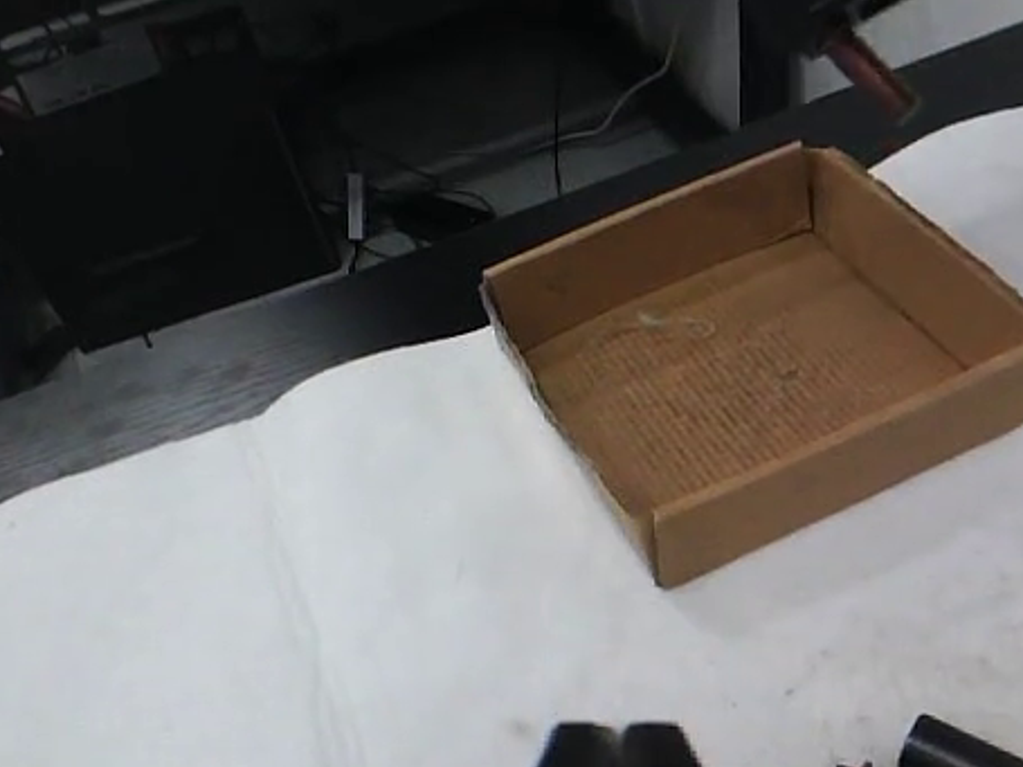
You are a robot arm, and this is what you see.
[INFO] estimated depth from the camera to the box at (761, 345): 45 centimeters
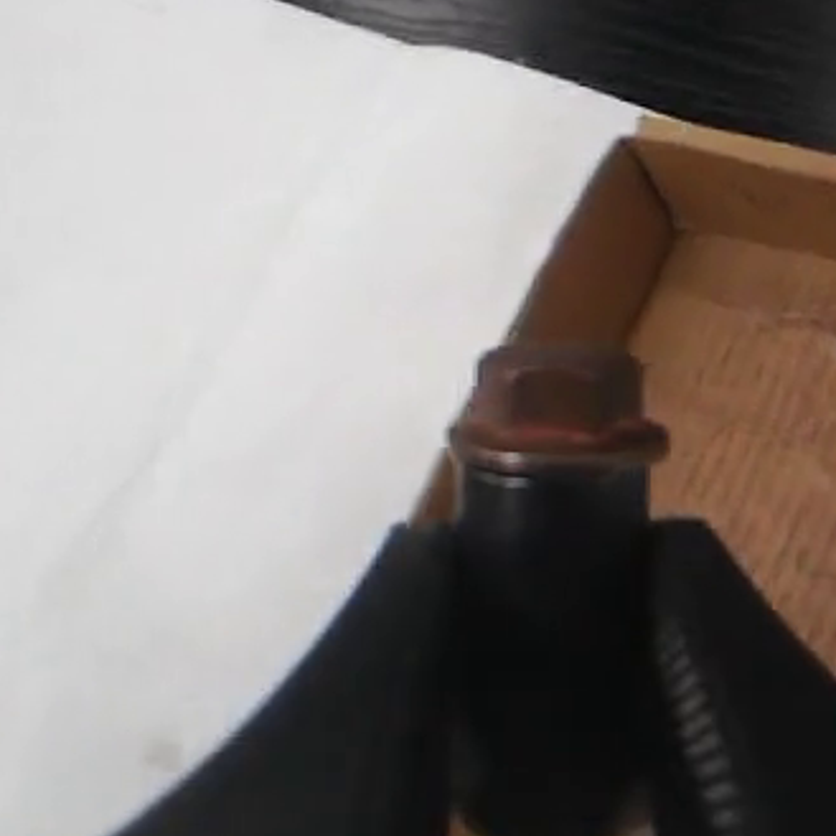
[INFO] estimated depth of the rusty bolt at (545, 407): 11 centimeters
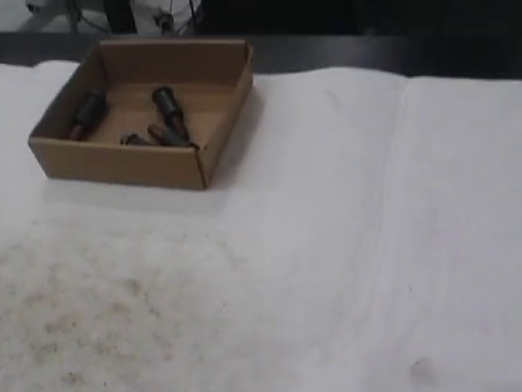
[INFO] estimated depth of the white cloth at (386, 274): 41 centimeters
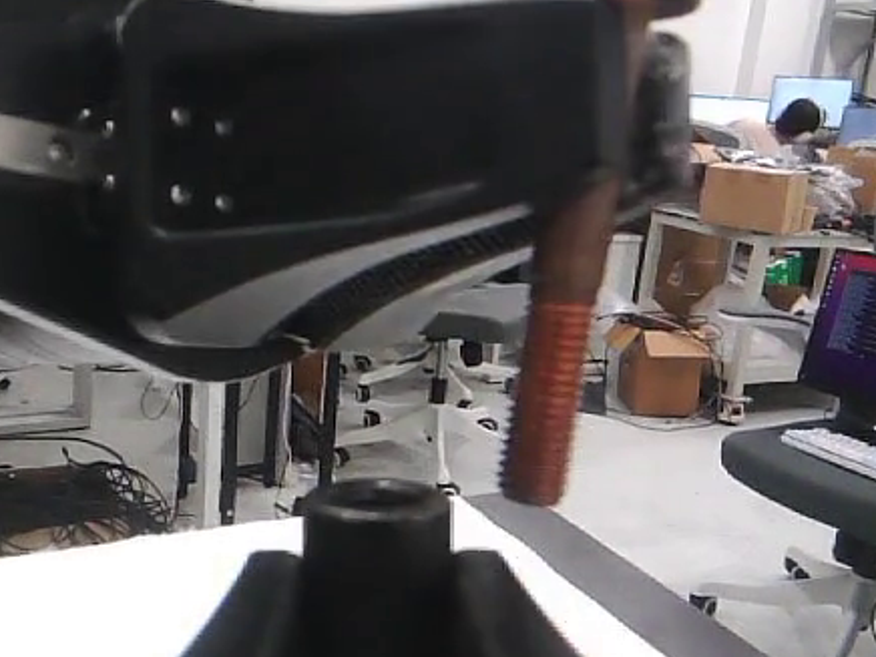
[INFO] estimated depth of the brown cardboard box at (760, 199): 327 centimeters
